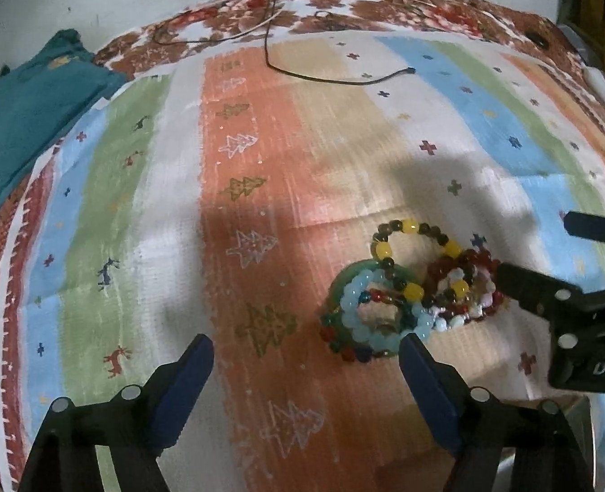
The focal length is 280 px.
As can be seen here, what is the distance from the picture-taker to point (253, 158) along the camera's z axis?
263 millimetres

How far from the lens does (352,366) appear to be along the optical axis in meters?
0.17

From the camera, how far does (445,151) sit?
25.3 cm

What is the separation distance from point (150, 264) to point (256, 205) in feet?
0.35

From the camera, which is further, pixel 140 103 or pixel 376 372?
pixel 140 103

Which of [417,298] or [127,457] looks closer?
[127,457]

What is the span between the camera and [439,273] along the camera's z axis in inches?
7.74

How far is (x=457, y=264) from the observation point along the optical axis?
7.59 inches

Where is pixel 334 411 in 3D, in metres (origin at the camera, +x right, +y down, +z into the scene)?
(0.021, 0.106, 0.154)

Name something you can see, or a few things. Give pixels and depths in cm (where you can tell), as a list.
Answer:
- green bangle (340, 279)
- teal cloth (40, 108)
- striped cloth (256, 193): 24.0 cm
- thin black cable (325, 81)
- brown floral fabric (347, 4)

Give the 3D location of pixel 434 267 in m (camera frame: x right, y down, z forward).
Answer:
(0.104, 0.016, 0.200)

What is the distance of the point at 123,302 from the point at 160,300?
41mm

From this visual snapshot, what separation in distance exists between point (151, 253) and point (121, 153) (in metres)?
0.19

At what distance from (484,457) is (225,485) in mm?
169

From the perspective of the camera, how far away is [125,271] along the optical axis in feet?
0.69

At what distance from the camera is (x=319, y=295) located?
19.5cm

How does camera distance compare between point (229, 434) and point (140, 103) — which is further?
point (140, 103)

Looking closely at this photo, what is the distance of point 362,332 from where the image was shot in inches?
6.31
